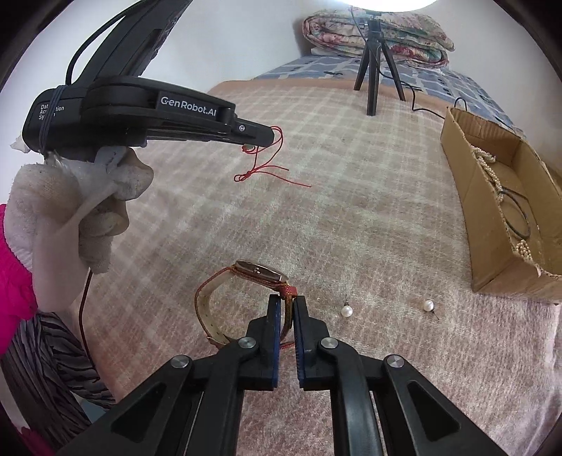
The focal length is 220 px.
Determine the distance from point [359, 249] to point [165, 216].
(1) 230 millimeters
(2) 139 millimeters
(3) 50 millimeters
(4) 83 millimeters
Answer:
1
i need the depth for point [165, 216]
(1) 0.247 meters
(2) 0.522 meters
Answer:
1
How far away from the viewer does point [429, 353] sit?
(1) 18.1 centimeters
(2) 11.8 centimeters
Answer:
2
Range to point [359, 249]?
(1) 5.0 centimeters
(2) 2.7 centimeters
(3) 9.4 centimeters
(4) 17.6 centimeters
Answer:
4
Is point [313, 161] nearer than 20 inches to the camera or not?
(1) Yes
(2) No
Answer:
1
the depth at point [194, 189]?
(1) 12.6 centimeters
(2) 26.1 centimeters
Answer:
2
